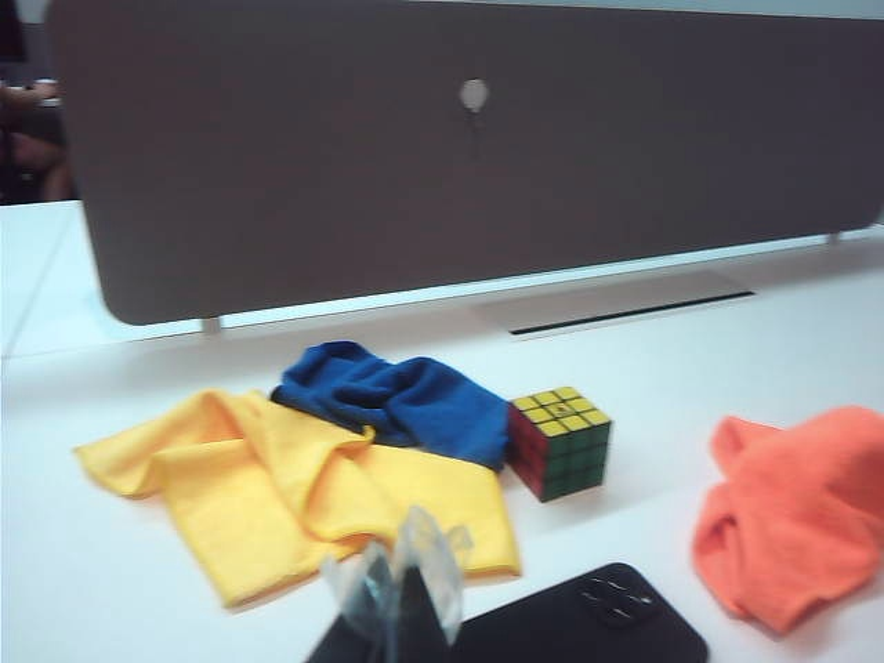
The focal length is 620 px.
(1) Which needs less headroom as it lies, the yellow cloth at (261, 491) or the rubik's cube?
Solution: the yellow cloth
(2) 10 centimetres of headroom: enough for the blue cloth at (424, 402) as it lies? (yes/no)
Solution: yes
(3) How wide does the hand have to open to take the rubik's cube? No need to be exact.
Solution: ~7 centimetres
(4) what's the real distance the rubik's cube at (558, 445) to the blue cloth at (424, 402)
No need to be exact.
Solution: ~14 centimetres
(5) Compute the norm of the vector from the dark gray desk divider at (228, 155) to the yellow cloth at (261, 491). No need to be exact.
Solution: ~36 centimetres
